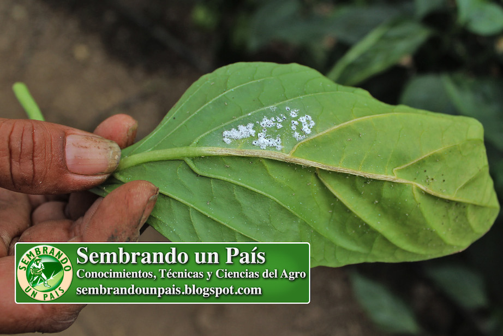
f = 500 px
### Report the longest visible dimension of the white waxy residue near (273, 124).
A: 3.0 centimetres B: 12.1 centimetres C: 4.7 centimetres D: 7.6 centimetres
A: 3.0 centimetres

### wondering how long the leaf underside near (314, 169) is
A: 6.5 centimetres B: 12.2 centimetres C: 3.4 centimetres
B: 12.2 centimetres

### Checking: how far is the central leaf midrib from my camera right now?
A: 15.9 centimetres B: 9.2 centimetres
A: 15.9 centimetres

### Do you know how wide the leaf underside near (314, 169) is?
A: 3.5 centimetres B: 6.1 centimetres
B: 6.1 centimetres

